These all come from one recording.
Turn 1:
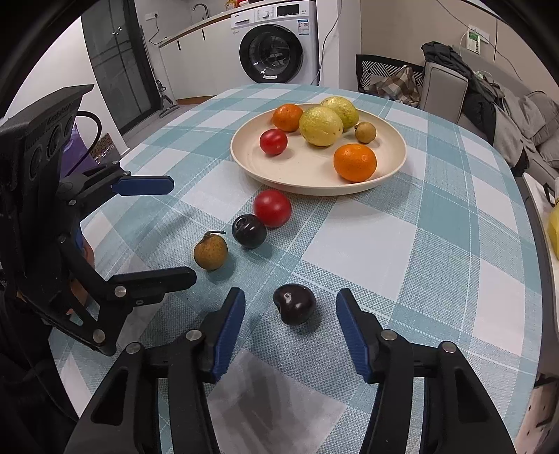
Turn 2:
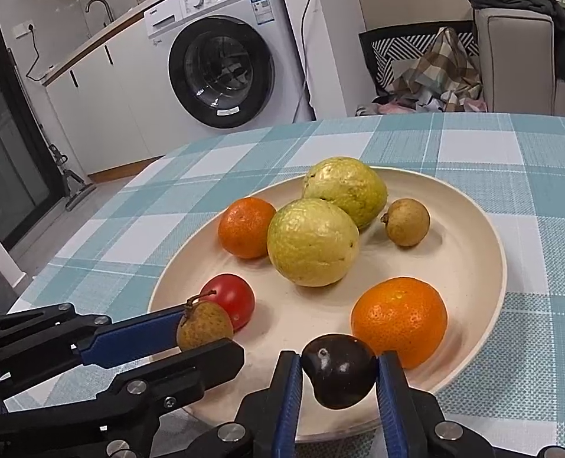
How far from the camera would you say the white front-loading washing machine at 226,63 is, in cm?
151.7 cm or so.
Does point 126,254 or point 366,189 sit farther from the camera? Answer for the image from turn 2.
That's point 126,254.
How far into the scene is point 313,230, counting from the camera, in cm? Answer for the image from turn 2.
18.9 cm.
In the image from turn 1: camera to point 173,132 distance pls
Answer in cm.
Close to 34.3 cm.
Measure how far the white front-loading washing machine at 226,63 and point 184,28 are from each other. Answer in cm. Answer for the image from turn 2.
Just about 27.8 cm.
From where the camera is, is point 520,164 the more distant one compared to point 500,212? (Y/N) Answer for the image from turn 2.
Y
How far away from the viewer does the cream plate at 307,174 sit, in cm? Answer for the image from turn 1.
Looks like 21.8 cm.
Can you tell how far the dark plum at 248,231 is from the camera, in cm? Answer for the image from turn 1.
15.5 cm or so.
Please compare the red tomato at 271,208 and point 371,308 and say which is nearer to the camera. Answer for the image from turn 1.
Point 371,308 is closer.
